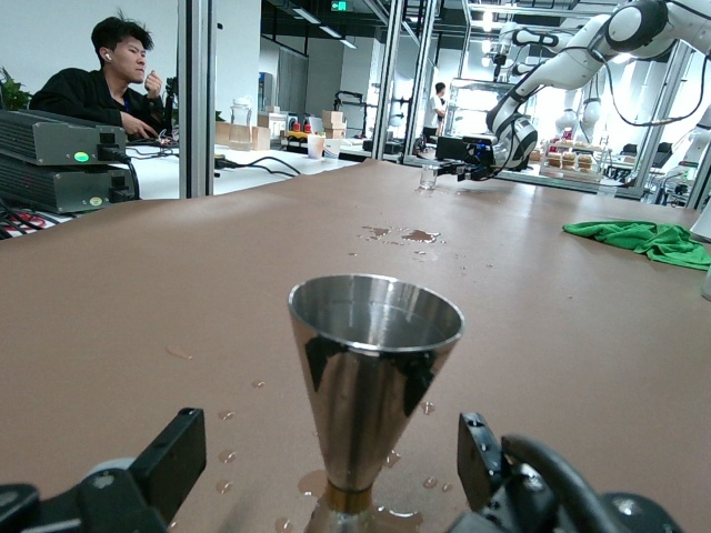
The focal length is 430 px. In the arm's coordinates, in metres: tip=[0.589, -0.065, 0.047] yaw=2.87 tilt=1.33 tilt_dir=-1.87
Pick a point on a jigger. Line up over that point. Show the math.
Jigger: pixel (376, 335)
Going straight down, the gripper lands at: (323, 528)
Offset right in the picture: about 0.011 m
Offset up in the picture: about -0.018 m (as if seen from straight overhead; perspective puts the point's pixel above the landing spot)
Picture right, in the arm's axes = (cos(yaw), sin(yaw)) = (cos(2.87), sin(2.87)) = (-0.963, 0.268)
Picture up, in the arm's axes = (-sin(yaw), cos(yaw)) = (-0.268, -0.963)
Move = offset right * picture right + offset up * picture up = 0.011 * (-0.963, 0.268) + (-0.018) * (-0.268, -0.963) = (-0.006, 0.020) m
Target = tip + move = (0.589, -0.065) + (-0.006, 0.020) = (0.583, -0.045) m
Distance to move = sqrt((-0.006)^2 + 0.020^2) = 0.021 m
Lined up before the move (within 0.02 m)? 0.021 >= 0.02, so no
